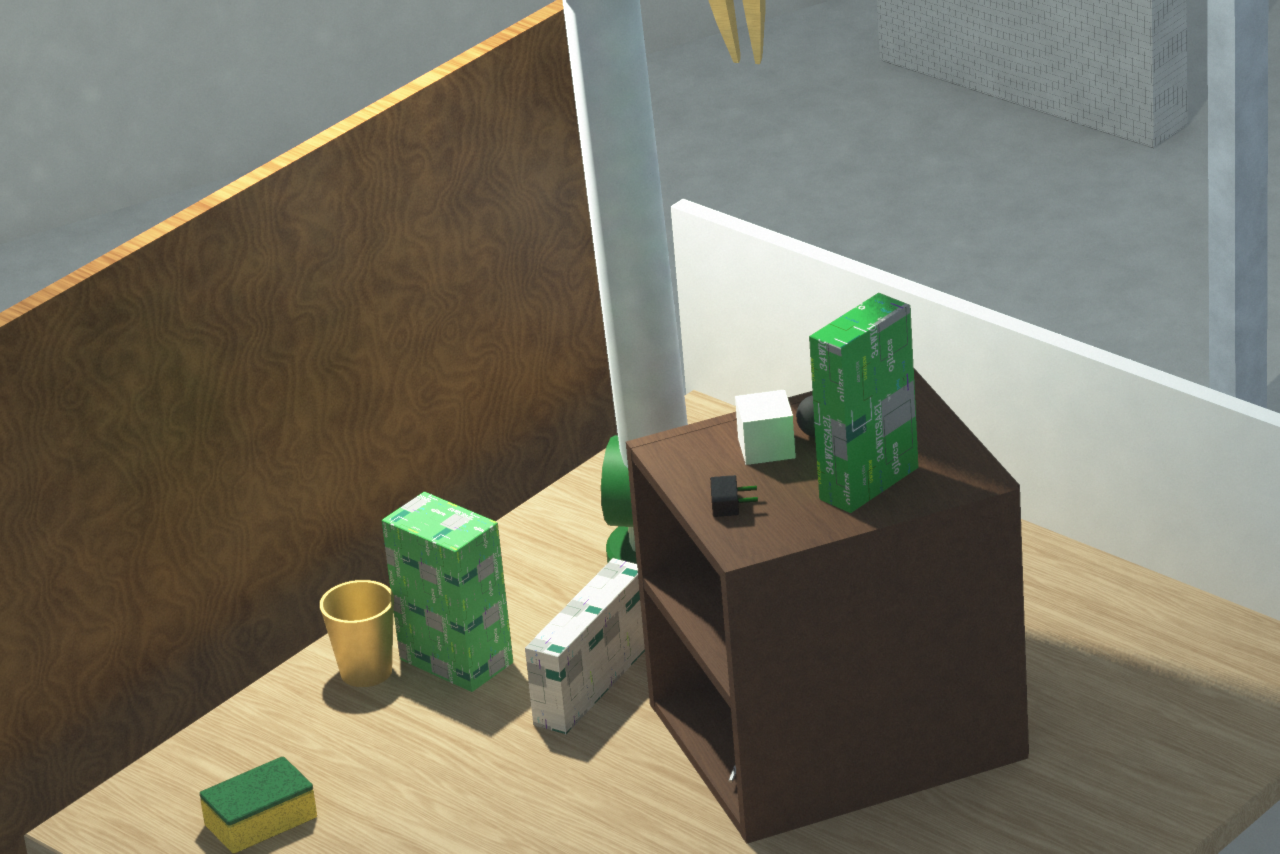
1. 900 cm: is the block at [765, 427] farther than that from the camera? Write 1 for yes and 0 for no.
0
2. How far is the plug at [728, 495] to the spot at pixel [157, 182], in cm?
316 cm
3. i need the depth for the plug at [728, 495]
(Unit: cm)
381 cm
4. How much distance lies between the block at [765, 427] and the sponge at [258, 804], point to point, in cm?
60 cm
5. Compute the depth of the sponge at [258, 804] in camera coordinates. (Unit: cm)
395 cm
